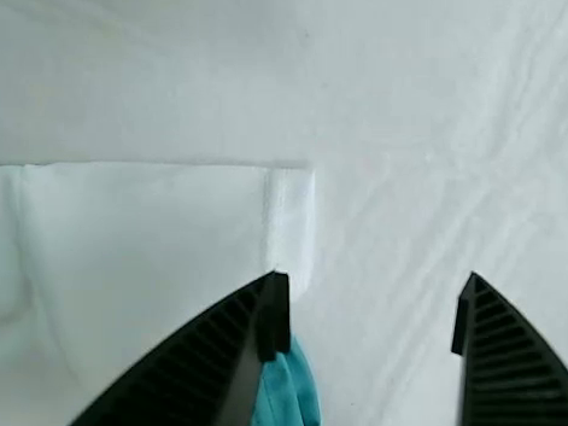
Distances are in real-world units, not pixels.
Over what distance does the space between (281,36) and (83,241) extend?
0.338 ft

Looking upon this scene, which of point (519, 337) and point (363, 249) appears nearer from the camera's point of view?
point (519, 337)

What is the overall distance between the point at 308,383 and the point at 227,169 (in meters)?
0.096

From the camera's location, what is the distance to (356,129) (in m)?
0.199

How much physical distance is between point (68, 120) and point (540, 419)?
184 millimetres

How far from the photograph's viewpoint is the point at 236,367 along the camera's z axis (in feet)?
0.330

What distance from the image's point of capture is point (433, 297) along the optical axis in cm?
21.5

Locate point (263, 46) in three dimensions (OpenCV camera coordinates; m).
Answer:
(-0.007, -0.059, 0.193)

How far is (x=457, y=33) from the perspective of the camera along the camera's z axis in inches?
7.33

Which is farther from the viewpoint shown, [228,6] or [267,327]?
[228,6]

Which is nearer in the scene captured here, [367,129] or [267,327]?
[267,327]

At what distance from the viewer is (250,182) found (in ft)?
0.677

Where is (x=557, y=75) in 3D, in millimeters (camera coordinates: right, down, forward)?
(96, -48, 187)

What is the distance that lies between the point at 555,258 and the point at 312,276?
95mm

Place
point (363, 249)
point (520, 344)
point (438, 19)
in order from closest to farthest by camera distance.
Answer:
point (520, 344) → point (438, 19) → point (363, 249)

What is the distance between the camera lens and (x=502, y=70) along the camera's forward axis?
0.188 m

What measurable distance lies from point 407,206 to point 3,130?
15.4cm

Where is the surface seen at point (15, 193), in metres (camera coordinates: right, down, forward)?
(-0.095, -0.007, 0.199)

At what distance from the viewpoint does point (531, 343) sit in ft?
0.333

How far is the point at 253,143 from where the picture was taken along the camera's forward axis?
0.203 metres

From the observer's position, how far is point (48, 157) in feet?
0.691

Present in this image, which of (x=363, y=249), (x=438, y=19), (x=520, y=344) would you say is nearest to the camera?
(x=520, y=344)

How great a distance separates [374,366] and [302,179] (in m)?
0.085
